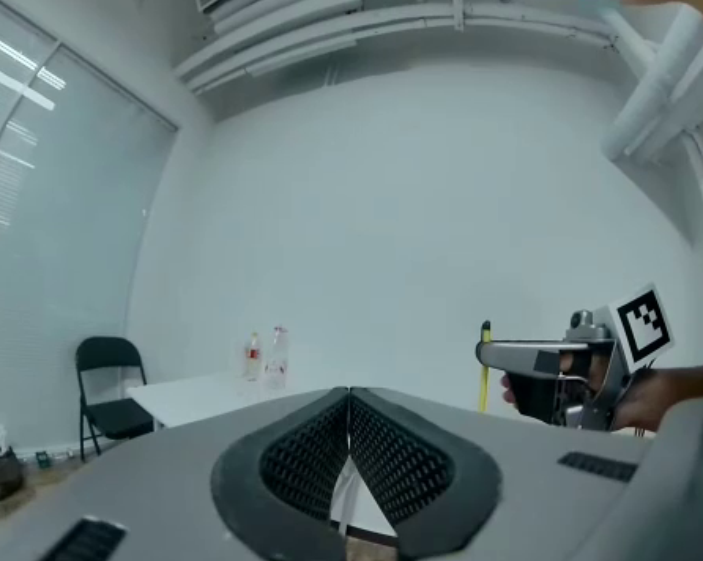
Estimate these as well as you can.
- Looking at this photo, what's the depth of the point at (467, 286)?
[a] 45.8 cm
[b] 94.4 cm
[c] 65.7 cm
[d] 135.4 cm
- b
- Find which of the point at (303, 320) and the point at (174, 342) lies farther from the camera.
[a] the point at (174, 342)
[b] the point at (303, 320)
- a
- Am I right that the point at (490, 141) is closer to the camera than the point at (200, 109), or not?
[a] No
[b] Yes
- b
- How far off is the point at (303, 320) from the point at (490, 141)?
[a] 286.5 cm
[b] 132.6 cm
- b
